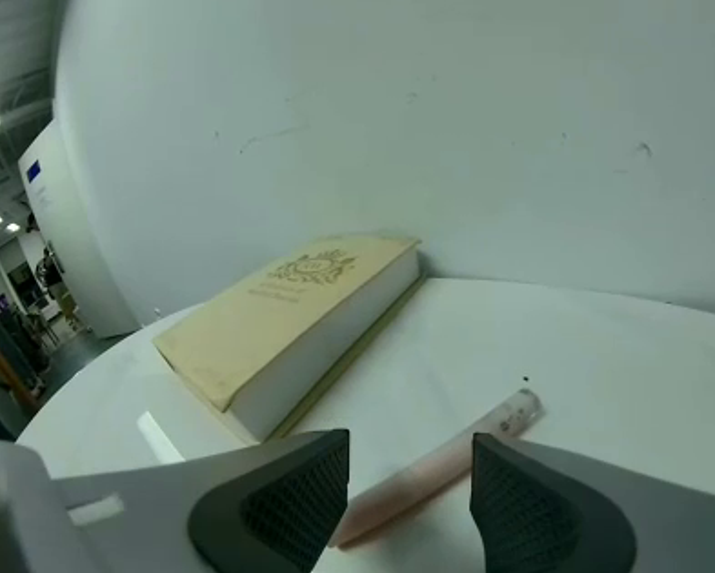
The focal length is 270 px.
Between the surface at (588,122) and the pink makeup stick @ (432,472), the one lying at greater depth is the surface at (588,122).
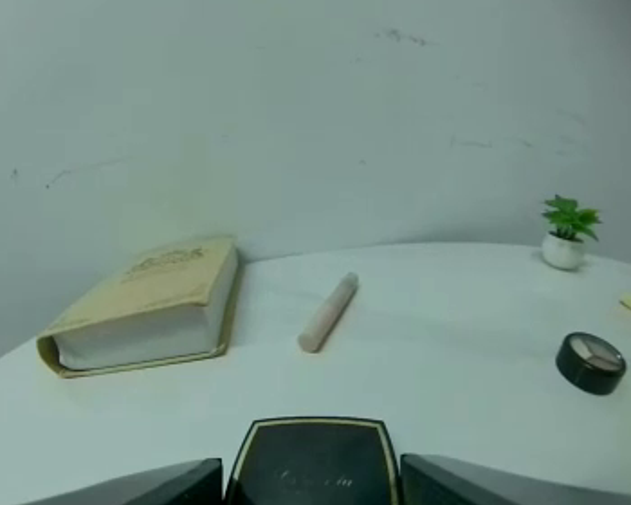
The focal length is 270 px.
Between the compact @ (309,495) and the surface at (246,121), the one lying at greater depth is the surface at (246,121).
